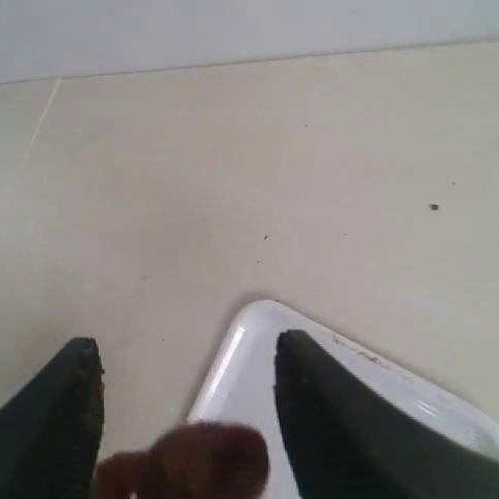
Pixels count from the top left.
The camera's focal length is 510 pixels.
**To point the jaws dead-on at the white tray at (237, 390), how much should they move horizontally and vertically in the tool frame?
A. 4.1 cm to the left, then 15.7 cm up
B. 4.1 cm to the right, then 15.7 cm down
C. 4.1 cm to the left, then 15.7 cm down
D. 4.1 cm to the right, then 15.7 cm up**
B

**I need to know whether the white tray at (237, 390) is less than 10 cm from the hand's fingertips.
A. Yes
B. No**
B

